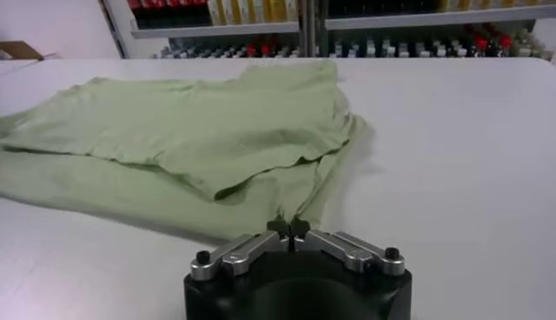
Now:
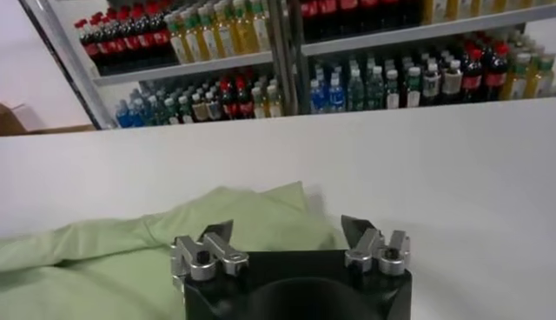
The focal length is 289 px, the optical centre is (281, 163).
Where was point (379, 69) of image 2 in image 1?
[393, 49]
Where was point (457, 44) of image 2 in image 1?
[467, 36]
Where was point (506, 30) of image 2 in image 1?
[514, 27]
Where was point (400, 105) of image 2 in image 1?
hidden
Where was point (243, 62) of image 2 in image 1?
[271, 29]
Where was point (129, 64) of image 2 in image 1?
[166, 21]
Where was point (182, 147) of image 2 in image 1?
[228, 71]
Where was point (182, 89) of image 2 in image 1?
[211, 50]
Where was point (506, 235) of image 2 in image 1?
[452, 121]
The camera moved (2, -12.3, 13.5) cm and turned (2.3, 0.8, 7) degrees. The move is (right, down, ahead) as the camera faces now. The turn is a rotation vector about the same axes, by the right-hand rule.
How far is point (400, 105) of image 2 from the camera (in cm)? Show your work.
Same point in image 1: hidden, so can't triangulate
Estimated depth ≈ 117.2 cm
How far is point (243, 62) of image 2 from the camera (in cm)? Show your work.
Same point in image 1: (271, 29)
Lens distortion: small
With the camera's turn undone = (271, 29) rotated by (-2.3, -0.8, -7) degrees = (252, 45)
Disparity in y = 45 − 62 = -17 px
Pixels from centre = 45 − 163 = -118 px
Depth = (focal length × move down − pixels from centre × move ahead) ÷ disparity = (289 × (-12.3) − (-118) × 13.5) ÷ (-17) = (-3554.7 − (-1593)) ÷ (-17) = -1961.7 ÷ (-17) = 115.4 cm
